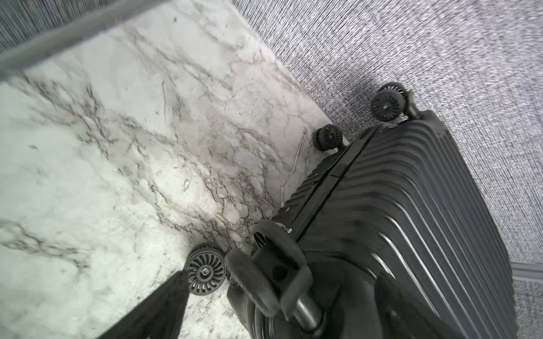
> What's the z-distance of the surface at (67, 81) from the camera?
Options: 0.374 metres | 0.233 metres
0.233 metres
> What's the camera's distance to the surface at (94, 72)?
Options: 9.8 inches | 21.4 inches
9.8 inches
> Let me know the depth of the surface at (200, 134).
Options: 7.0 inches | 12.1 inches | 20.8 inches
12.1 inches
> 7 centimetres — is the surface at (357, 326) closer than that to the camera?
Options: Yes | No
No
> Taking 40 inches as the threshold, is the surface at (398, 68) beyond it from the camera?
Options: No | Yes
No
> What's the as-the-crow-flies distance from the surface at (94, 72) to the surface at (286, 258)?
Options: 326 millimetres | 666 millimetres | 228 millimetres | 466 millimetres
326 millimetres
